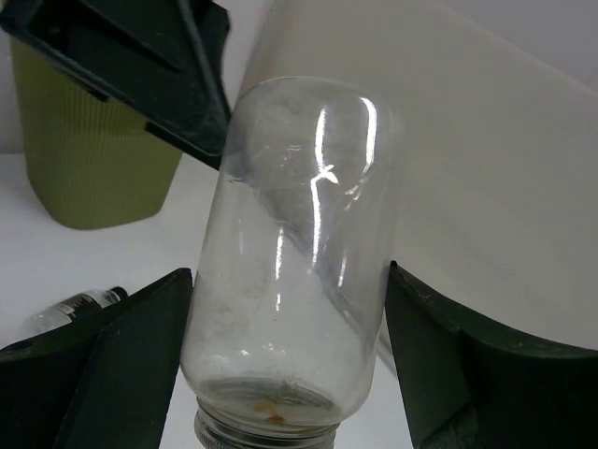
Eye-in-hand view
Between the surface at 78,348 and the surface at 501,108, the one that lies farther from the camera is the surface at 501,108.
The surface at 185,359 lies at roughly 0.11m from the camera.
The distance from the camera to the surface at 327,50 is 0.74m.
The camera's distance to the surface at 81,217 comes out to 0.59m.
